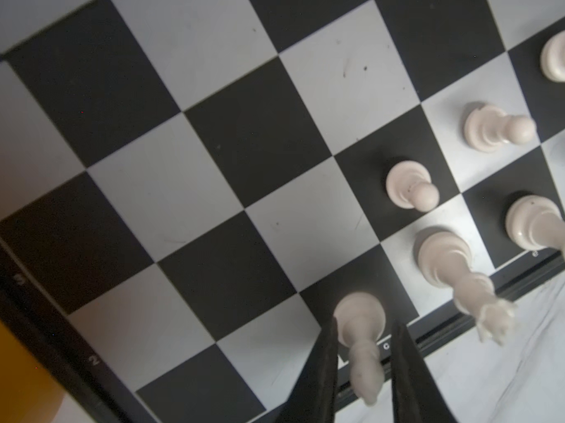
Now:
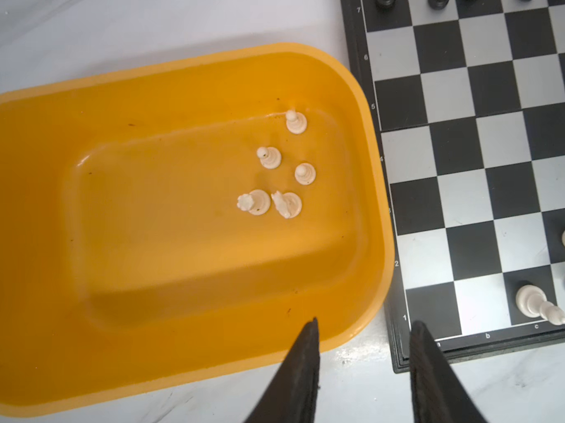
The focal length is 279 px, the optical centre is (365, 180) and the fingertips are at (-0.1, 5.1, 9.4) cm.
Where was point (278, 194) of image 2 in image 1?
out of view
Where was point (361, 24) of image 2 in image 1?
out of view
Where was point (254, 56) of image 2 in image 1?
out of view
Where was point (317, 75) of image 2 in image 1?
out of view
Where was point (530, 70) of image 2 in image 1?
out of view
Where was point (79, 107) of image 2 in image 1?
out of view
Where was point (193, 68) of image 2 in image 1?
out of view
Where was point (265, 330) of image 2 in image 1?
out of view
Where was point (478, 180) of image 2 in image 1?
[180, 142]
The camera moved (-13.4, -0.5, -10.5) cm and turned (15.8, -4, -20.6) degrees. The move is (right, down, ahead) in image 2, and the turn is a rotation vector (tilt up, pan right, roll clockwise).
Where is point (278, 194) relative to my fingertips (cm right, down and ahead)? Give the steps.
Same point in image 1: out of view, so can't triangulate
Depth ≈ 18.7 cm
Right of the camera = (x − centre x) × depth ÷ focal length = (278 − 365) × 18.7 ÷ 279 = -5.8 cm
Down from the camera = (y − centre y) × depth ÷ focal length = (194 − 180) × 18.7 ÷ 279 = 0.9 cm
From the fingertips = (right, down, depth) − fingertips = (-5.8, 0.9, 18.7) − (-0.1, 5.1, 9.4) = (-5.7, -4.2, 9.3) cm
Is that point where the fingertips would close? no
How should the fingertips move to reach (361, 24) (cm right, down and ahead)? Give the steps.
Same point in image 1: out of view, so can't triangulate
Depth ≈ 21.1 cm
Right of the camera ≈ -0.3 cm
Down from the camera ≈ -11.0 cm
From the fingertips = (right, down, depth) − fingertips = (-0.3, -11.0, 21.1) − (-0.1, 5.1, 9.4) = (-0.2, -16.1, 11.7) cm
Is that point where the fingertips would close? no
